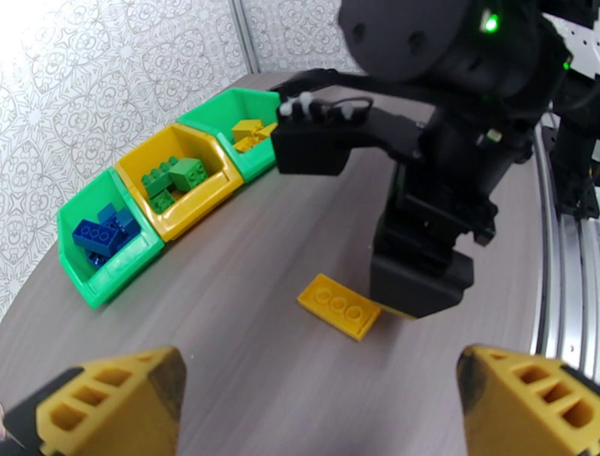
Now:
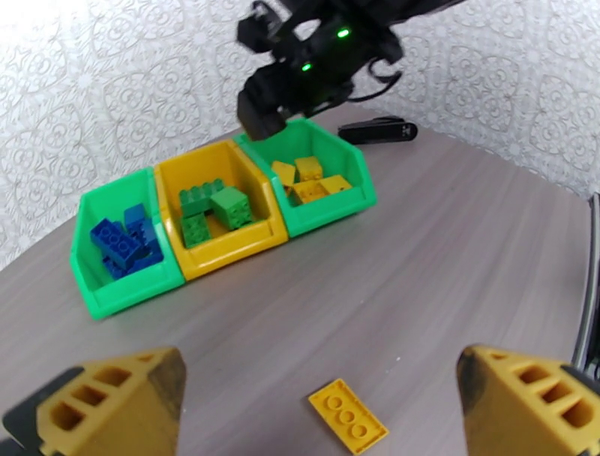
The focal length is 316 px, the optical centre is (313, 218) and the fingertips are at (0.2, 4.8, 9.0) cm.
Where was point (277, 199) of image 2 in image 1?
[225, 151]
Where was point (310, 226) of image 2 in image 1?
[259, 165]
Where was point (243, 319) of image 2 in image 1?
[223, 258]
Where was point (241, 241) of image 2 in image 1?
[204, 193]
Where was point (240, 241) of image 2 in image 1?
[203, 194]
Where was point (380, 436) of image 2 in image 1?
[374, 313]
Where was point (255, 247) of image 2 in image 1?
[217, 196]
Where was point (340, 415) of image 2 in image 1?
[331, 304]
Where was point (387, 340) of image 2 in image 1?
[354, 233]
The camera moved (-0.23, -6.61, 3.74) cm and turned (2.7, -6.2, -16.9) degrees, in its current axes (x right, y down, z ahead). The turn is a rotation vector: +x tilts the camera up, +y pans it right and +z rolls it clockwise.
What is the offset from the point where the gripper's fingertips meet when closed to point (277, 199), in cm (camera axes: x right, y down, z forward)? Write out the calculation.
Match in image 1: (225, 151)
Lens distortion: too large to triangulate
Depth by eye ~ 33.3 cm
Right of the camera = (x - centre x) * depth / focal length = (277 - 313) * 33.3 / 316 = -3.8 cm
Down from the camera = (y - centre y) * depth / focal length = (199 - 218) * 33.3 / 316 = -2.0 cm
From the fingertips = (right, down, depth) - fingertips = (-3.8, -2.0, 33.3) - (0.2, 4.8, 9.0) = (-4.0, -6.8, 24.3) cm
If I closed now, would that point be between the fingertips? no
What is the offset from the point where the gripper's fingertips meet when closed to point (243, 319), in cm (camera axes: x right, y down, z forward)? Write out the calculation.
Match in image 1: (223, 258)
Lens distortion: too large to triangulate
Depth by eye ~ 29.2 cm
Right of the camera ~ -6.9 cm
Down from the camera ~ 9.9 cm
From the fingertips = (right, down, depth) - fingertips = (-6.9, 9.9, 29.2) - (0.2, 4.8, 9.0) = (-7.1, 5.1, 20.2) cm
If I closed now, would that point be between the fingertips? no
